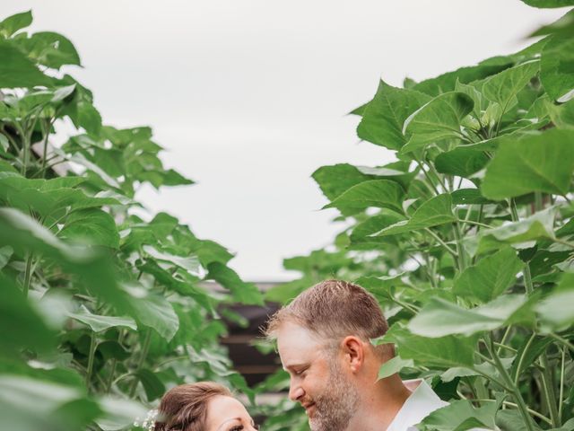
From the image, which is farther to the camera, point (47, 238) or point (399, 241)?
point (399, 241)

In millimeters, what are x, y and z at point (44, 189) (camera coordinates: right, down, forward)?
(-476, -50, 1556)

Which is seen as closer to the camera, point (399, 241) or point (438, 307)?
point (438, 307)

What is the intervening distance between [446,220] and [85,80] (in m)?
1.36

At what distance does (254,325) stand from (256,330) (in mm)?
191

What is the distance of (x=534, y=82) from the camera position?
2467mm

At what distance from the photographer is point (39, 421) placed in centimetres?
31

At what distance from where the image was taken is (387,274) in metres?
3.20

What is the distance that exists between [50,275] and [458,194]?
1266 mm

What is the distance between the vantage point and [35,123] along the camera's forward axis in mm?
2039

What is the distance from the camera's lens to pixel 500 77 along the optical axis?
1.38m

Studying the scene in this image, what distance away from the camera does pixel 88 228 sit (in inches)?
66.6

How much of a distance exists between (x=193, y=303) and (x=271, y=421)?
2.97 ft

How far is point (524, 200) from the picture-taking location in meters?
1.85

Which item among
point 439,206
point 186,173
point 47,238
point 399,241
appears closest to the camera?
point 47,238

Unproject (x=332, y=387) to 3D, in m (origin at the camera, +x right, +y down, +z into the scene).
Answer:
(0.10, 0.39, 1.79)

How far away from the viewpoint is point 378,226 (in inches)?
76.6

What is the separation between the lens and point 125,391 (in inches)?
105

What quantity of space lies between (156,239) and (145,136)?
62 centimetres

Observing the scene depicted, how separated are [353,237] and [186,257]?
0.51 meters

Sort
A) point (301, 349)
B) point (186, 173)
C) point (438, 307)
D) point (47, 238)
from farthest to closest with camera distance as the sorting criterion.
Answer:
point (186, 173) > point (301, 349) > point (438, 307) > point (47, 238)

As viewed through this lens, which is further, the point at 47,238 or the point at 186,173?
the point at 186,173

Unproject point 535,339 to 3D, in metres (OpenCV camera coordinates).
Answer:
(0.42, 0.21, 1.33)
